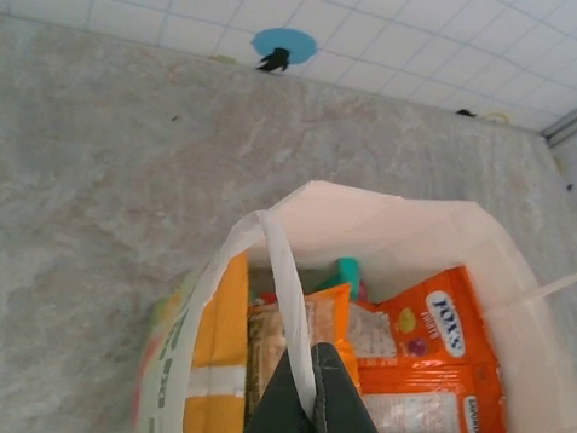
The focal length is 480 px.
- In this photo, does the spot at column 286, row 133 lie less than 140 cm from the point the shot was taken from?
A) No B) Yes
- B
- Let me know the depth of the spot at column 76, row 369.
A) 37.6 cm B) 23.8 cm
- A
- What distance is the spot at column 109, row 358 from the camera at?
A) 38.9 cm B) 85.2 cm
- A
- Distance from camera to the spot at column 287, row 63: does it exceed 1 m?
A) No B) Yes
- A
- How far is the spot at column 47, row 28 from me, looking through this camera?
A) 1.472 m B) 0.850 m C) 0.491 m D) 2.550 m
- C
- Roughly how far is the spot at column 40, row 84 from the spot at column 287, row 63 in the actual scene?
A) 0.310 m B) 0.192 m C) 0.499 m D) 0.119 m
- A
